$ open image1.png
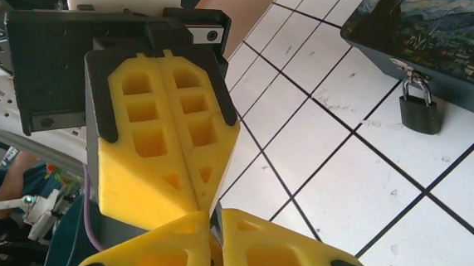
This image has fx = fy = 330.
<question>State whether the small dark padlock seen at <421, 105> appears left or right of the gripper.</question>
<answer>Right.</answer>
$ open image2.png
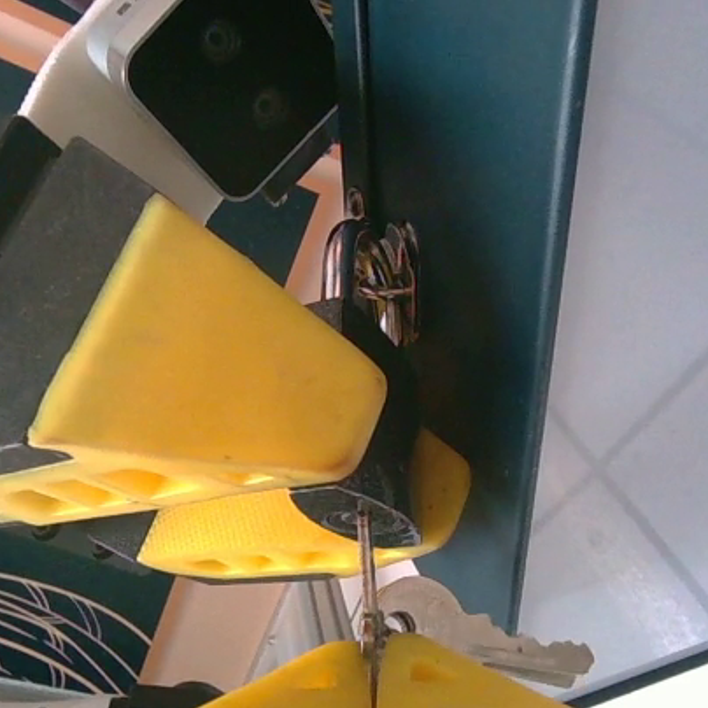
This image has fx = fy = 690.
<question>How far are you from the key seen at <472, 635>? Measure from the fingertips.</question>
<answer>1.7 centimeters.</answer>
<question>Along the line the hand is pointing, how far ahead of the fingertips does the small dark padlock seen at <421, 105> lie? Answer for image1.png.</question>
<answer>17.6 centimeters.</answer>
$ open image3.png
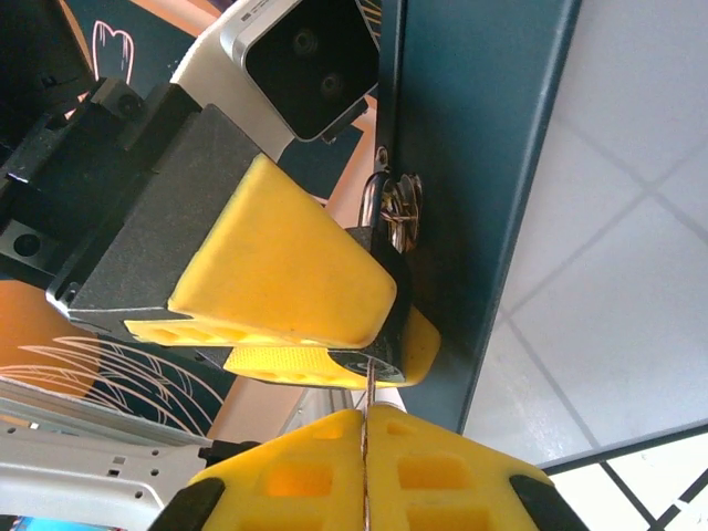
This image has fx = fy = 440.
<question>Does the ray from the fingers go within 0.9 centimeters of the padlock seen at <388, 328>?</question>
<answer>Nope.</answer>
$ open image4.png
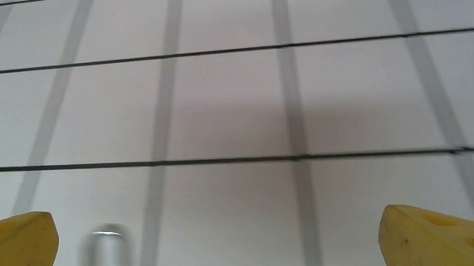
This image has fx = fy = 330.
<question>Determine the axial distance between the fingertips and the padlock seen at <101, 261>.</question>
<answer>7.4 centimeters.</answer>
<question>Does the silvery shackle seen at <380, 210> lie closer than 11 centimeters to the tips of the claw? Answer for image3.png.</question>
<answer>Yep.</answer>
